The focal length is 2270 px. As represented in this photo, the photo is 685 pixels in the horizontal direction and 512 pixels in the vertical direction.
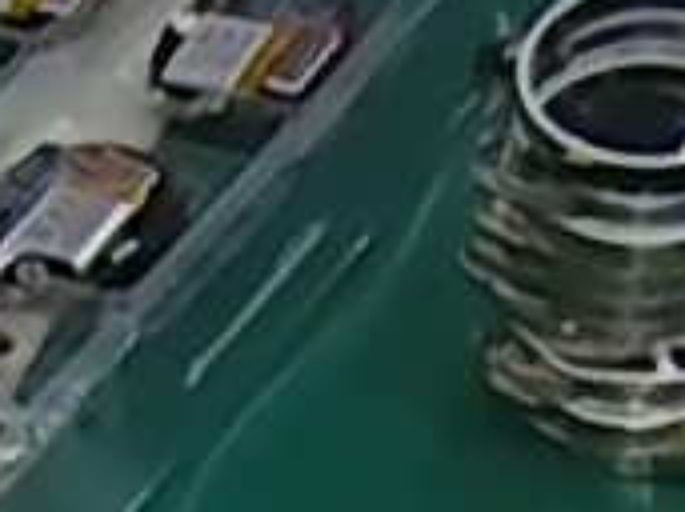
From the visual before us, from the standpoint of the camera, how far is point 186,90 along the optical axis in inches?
18.83

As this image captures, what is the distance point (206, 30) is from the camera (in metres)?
0.485

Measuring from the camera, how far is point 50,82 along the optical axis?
0.485 meters

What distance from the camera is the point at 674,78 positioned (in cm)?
38.7

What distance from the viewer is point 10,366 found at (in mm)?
424

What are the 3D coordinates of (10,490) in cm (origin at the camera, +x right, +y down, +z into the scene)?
(-5.9, 4.2, 40.4)

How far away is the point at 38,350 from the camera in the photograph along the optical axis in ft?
1.409

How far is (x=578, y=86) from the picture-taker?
0.393 meters

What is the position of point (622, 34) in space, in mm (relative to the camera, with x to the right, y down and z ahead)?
(47, -38, 383)

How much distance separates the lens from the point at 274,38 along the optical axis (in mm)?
481

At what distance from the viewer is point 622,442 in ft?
1.303

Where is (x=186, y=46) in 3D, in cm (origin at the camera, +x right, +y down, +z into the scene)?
(-3.3, -4.5, 48.4)
